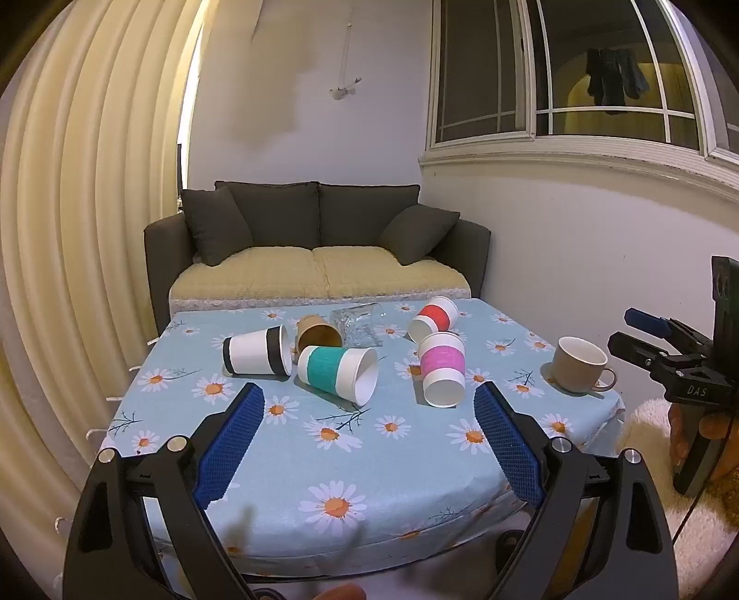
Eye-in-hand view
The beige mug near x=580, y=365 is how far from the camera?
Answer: Maybe 35.2 centimeters.
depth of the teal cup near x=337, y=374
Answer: The depth is 33.6 centimeters.
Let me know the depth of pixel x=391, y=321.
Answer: Maybe 60.4 centimeters.
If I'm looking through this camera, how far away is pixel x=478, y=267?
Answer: It's about 112.1 centimeters away.
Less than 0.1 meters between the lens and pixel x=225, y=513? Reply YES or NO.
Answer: NO
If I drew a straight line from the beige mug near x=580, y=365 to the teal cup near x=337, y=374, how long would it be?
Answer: I'd say 36.7 centimeters.
